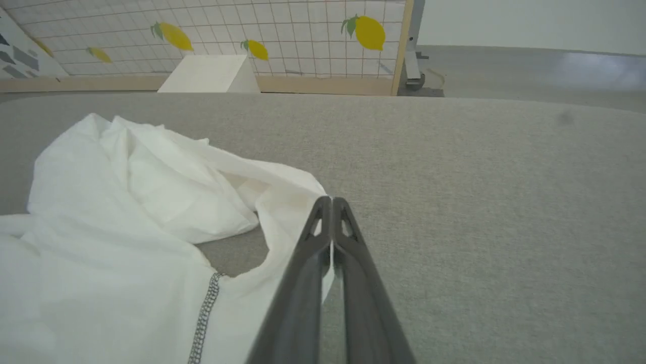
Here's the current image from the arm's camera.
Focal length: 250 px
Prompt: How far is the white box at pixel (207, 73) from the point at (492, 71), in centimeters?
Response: 96.6 centimeters

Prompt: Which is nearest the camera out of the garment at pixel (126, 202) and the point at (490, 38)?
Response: the garment at pixel (126, 202)

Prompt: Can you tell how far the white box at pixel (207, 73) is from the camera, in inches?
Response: 29.3 inches

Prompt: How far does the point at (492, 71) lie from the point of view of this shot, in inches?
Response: 34.4 inches

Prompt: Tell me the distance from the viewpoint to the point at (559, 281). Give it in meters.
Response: 0.157 meters

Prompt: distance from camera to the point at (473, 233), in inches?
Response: 7.1 inches

